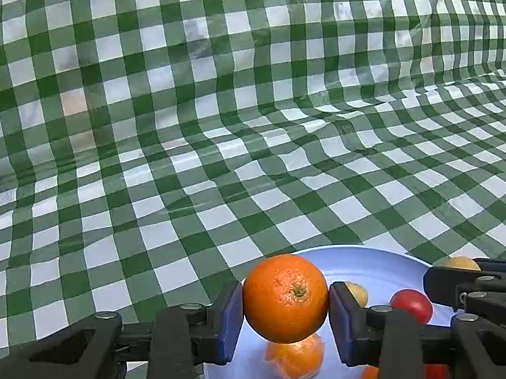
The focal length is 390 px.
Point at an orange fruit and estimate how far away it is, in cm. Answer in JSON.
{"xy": [285, 291], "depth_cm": 14.5}
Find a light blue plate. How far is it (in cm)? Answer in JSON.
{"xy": [382, 272], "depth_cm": 31.0}
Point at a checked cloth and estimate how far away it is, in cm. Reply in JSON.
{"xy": [145, 80], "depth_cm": 48.5}
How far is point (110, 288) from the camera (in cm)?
31.0
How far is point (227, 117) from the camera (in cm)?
56.5
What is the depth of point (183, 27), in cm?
48.8
